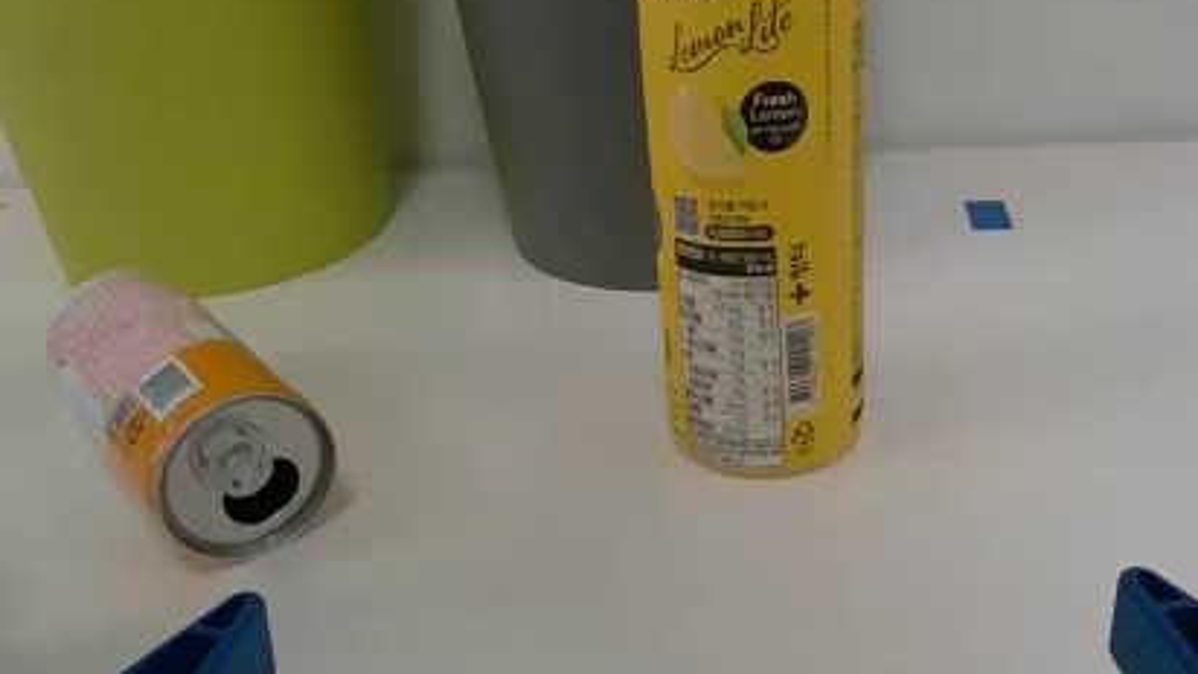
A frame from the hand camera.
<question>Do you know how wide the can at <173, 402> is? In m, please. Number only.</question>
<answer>0.049</answer>
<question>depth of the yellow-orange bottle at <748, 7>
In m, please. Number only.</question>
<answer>0.291</answer>
